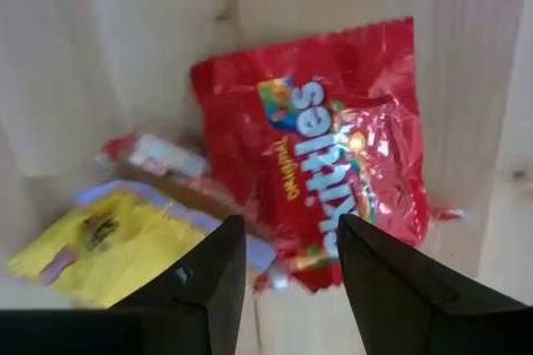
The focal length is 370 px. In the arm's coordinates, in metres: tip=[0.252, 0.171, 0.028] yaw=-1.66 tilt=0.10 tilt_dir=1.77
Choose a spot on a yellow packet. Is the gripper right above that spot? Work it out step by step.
Yellow packet: at (121, 235)
Spot straight below the gripper: (301, 224)
Gap right in the image ≈ -0.063 m
Gap up in the image ≈ -0.012 m
Image right, in the arm's axes = (cos(yaw), sin(yaw)) = (cos(-1.66), sin(-1.66)) = (-0.089, -0.996)
Image up, in the arm's axes = (-sin(yaw), cos(yaw)) = (0.996, -0.089)
Move = gap right * image right + gap up * image up = -0.063 * (-0.089, -0.996) + (-0.012) * (0.996, -0.089) = (-0.006, 0.064) m
Goal = tip + move = (0.252, 0.171) + (-0.006, 0.064) = (0.246, 0.235) m
Length of the move = sqrt((-0.006)^2 + 0.064^2) = 0.064 m
Lined up (within 0.02 m)? 0.064 >= 0.02, so no
